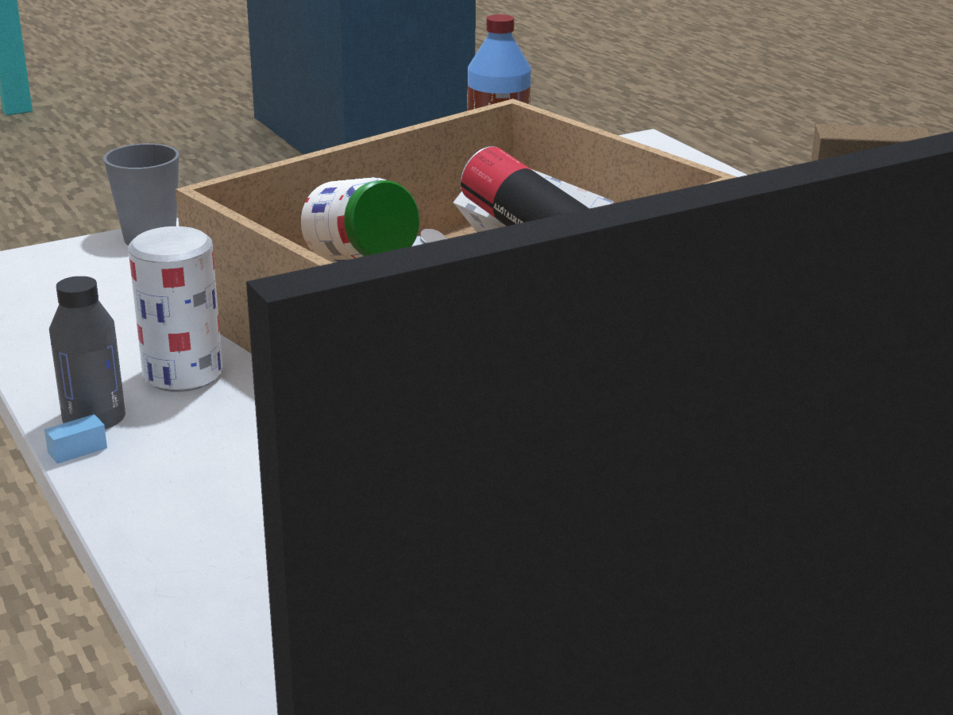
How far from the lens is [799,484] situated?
0.68 meters

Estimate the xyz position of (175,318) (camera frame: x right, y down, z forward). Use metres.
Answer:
(-0.239, -0.031, 1.138)

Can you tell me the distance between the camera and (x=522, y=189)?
123.0 centimetres

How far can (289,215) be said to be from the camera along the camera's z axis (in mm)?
1328

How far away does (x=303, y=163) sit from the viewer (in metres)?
1.32

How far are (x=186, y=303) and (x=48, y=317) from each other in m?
0.22

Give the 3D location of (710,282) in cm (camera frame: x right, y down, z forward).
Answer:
(9.8, -3.1, 59.9)

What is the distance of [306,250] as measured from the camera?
3.712ft

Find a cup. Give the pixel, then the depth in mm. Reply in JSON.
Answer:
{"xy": [143, 187], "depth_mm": 1391}

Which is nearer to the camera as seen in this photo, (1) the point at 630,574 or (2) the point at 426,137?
(1) the point at 630,574

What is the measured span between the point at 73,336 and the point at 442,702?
564 mm

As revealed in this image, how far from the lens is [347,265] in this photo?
524mm

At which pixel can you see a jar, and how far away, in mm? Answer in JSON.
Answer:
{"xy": [359, 218], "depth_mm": 1197}

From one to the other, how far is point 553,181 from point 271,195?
25.7cm

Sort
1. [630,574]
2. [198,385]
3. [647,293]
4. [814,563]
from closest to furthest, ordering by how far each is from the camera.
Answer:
[647,293], [630,574], [814,563], [198,385]

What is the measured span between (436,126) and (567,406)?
33.98 inches

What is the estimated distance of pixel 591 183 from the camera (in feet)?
4.65

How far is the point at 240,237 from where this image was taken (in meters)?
1.19

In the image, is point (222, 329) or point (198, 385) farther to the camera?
point (222, 329)
